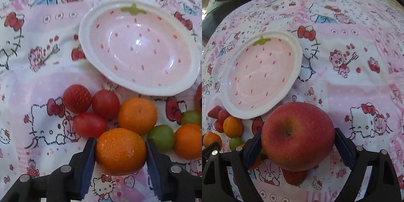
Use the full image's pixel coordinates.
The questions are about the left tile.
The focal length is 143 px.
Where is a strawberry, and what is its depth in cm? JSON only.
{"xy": [76, 98], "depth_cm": 14.2}
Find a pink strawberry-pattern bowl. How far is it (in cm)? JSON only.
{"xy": [139, 49], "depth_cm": 21.6}
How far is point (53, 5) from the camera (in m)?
0.18
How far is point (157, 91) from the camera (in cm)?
17.1
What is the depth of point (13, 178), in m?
0.11
